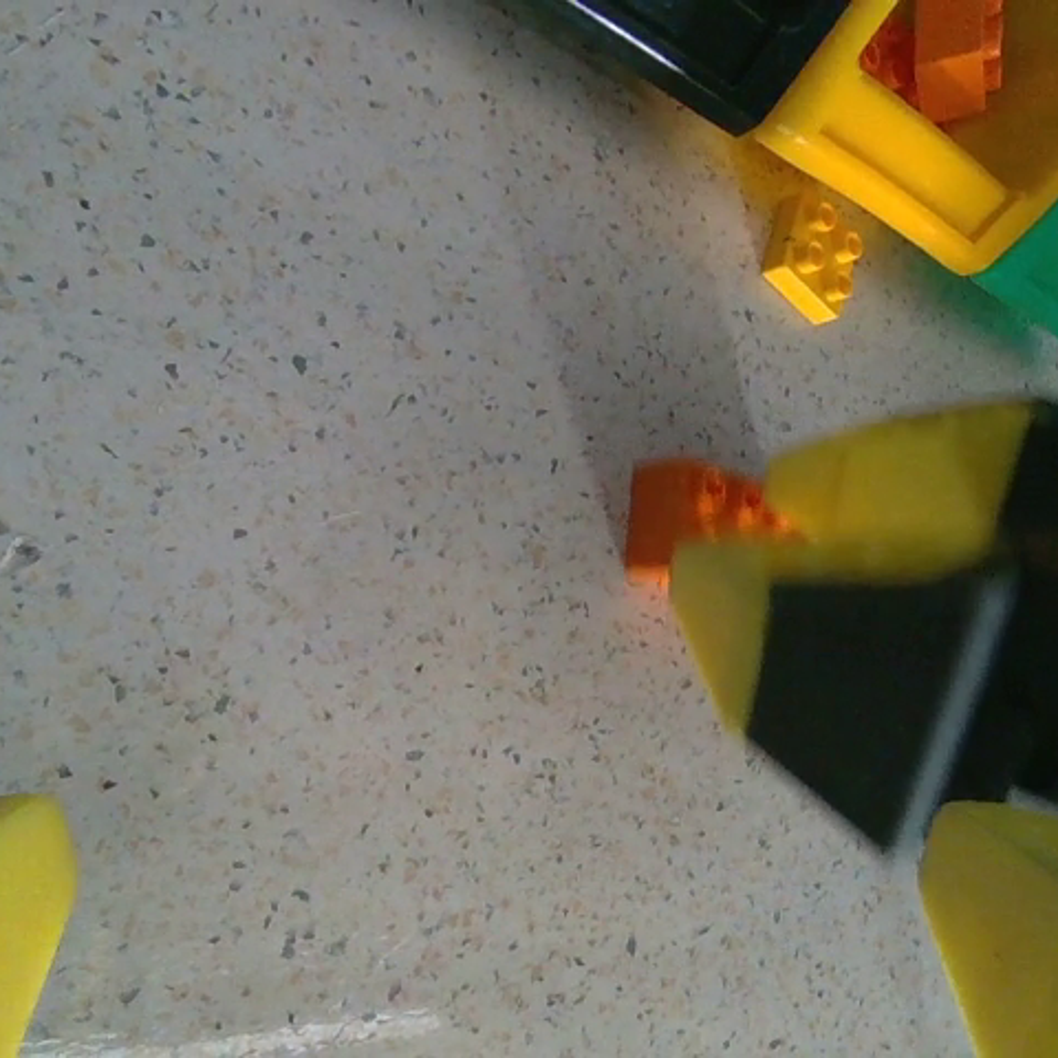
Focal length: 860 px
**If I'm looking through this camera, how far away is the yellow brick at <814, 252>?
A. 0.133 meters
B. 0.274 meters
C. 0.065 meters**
B

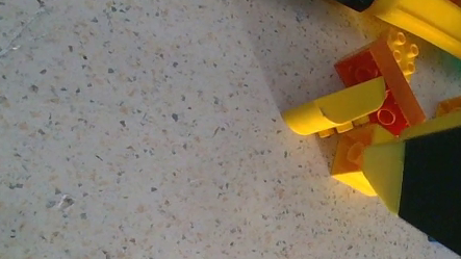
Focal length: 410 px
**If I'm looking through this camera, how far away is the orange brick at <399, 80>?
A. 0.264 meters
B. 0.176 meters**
A

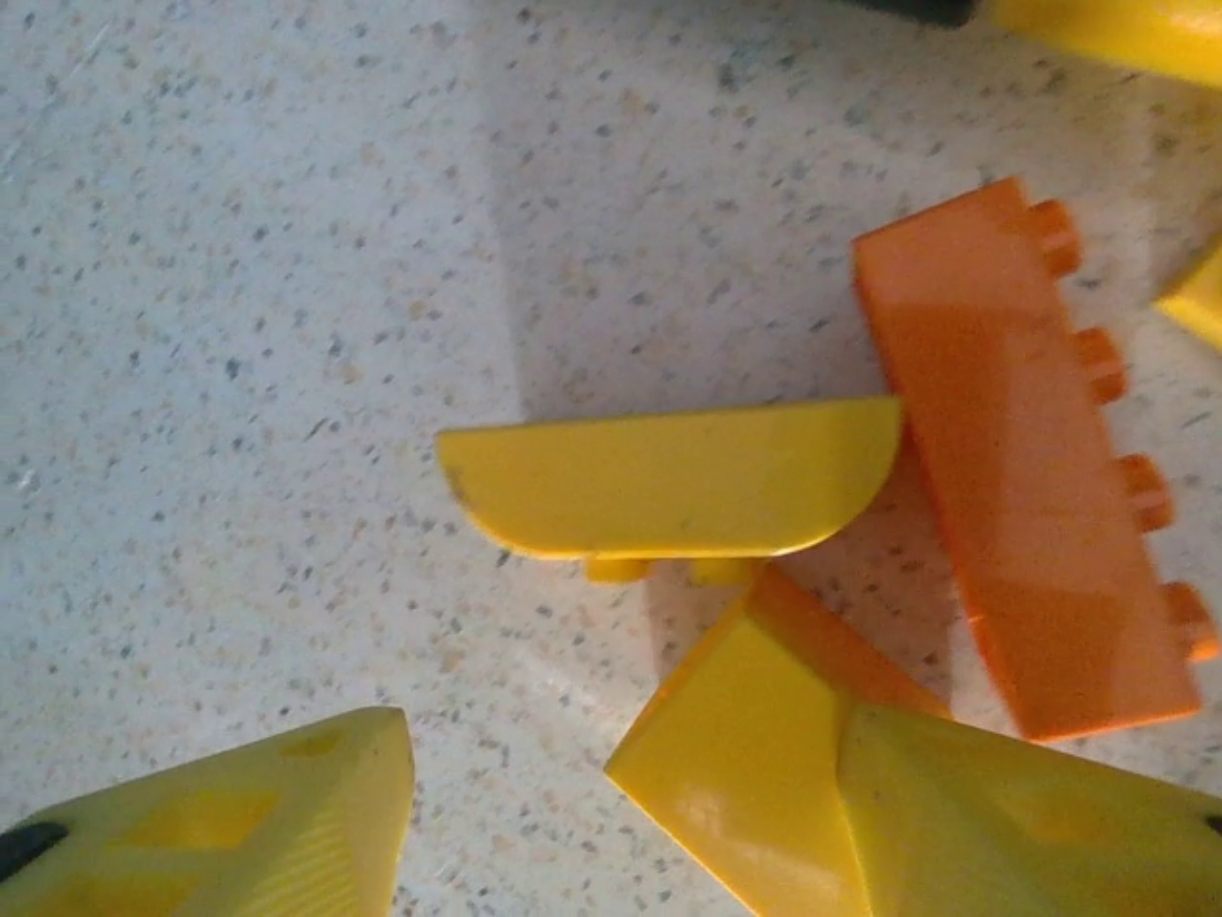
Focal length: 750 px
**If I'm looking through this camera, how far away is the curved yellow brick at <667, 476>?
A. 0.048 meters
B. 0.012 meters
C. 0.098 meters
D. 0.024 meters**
C

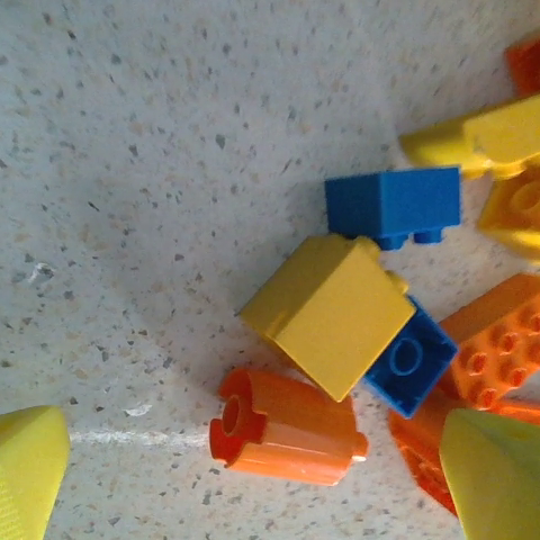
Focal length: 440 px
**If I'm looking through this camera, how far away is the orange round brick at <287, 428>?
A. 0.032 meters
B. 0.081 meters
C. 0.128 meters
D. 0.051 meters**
C

